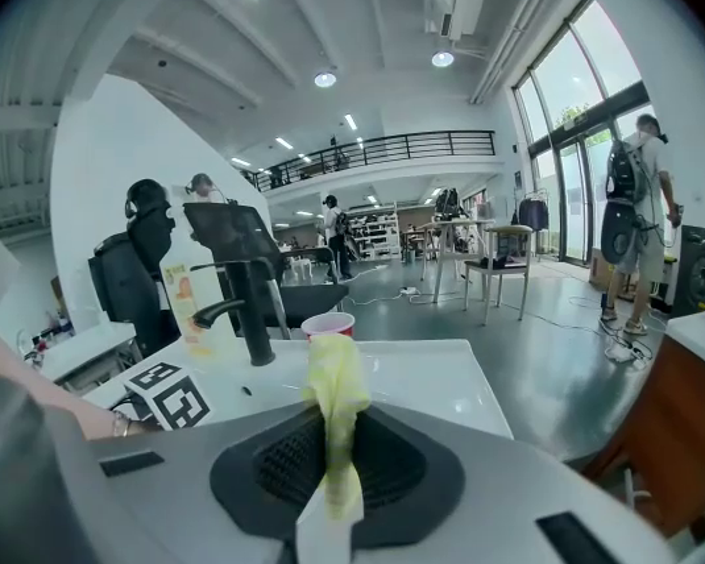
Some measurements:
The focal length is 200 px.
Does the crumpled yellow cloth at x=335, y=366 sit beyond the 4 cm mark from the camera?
Yes
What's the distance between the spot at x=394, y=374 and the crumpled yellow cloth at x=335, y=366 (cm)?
19.1
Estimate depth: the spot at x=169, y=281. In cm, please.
29.0
